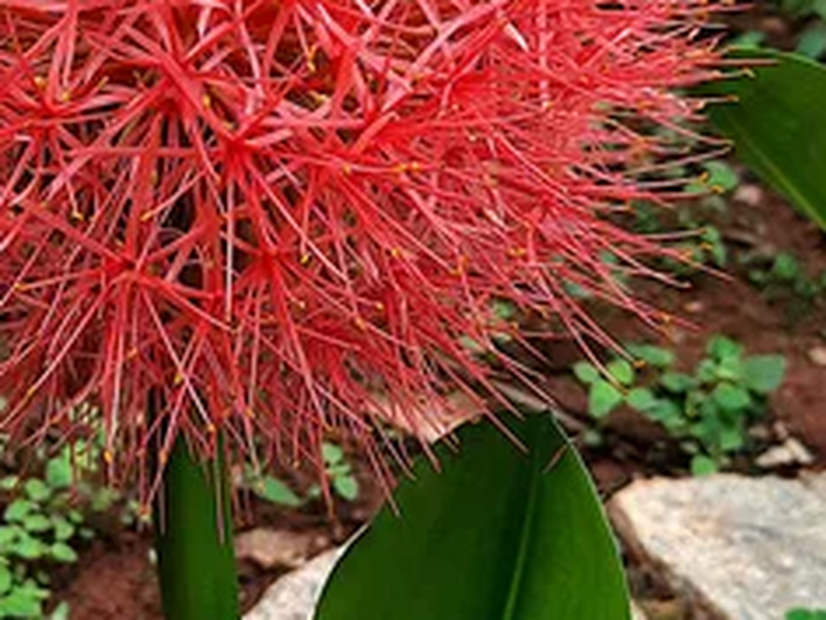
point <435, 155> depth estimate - 38.2 cm
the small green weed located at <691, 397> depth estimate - 72.5 cm
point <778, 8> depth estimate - 90.3 cm
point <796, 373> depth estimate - 75.6 cm
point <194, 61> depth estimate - 37.3 cm
